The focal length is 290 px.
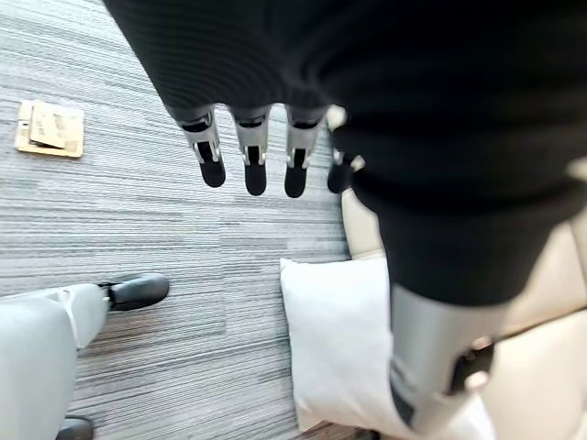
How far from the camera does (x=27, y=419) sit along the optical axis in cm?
19.6

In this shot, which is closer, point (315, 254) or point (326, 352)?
point (326, 352)

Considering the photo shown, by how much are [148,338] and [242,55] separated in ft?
2.014

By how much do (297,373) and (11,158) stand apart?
712 mm

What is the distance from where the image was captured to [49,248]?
0.500 metres

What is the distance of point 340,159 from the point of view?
5.28 inches

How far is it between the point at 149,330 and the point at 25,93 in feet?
1.660

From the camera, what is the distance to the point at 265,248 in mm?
721

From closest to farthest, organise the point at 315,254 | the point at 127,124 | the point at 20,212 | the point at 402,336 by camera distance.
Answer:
the point at 402,336 < the point at 20,212 < the point at 127,124 < the point at 315,254

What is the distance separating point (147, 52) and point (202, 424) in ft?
2.231

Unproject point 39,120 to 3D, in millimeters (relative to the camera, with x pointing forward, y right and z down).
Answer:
(530, -486, -217)

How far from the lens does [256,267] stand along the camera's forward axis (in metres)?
0.697

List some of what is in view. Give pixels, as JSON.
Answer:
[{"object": "white cushion", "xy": [343, 340]}]

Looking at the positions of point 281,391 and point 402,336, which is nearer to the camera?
point 402,336

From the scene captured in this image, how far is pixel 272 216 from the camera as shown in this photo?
75.3 centimetres

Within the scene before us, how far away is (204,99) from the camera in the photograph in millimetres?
93

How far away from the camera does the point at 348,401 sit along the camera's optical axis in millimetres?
596

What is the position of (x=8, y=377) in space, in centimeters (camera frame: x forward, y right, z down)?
(18.8, -19.5, 9.4)
